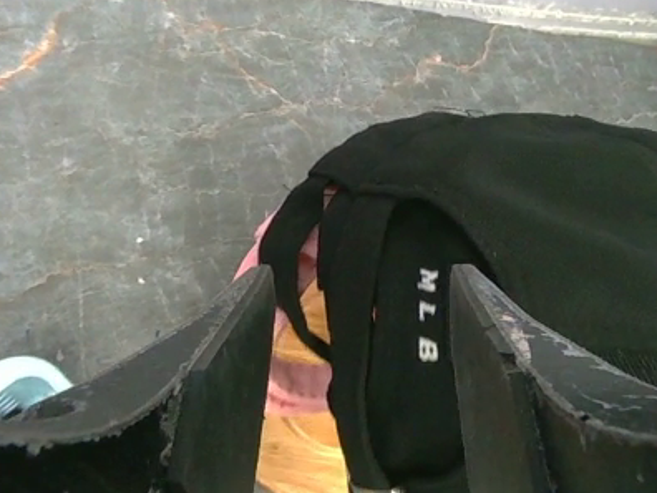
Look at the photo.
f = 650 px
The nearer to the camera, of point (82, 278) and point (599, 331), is point (599, 331).
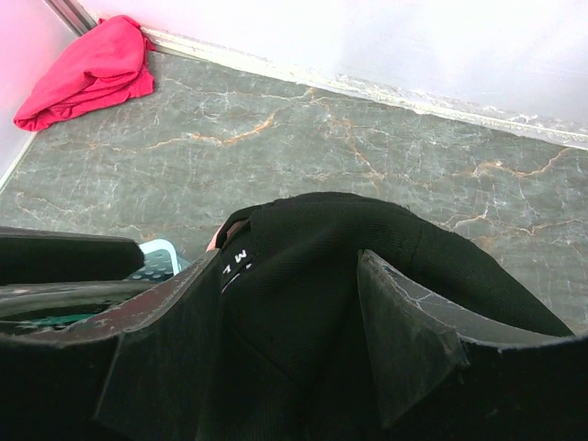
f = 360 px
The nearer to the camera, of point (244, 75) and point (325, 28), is point (325, 28).
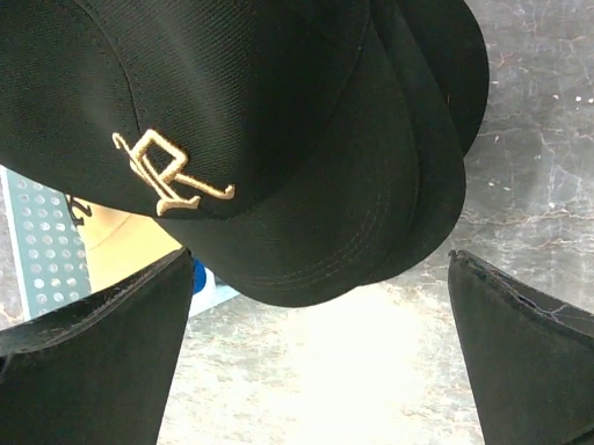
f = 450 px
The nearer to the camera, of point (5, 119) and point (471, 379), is point (471, 379).
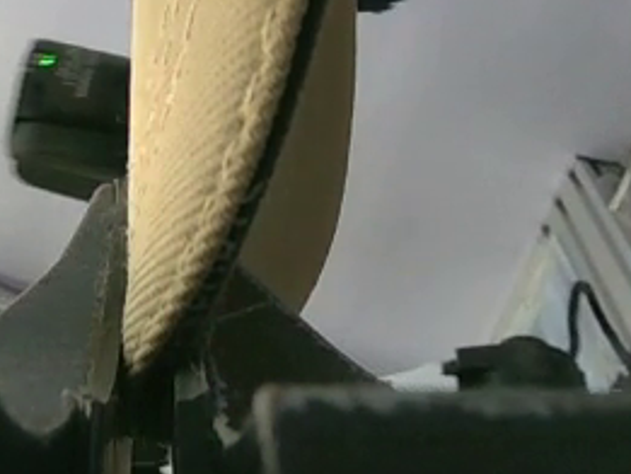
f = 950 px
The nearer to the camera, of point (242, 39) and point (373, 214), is point (242, 39).
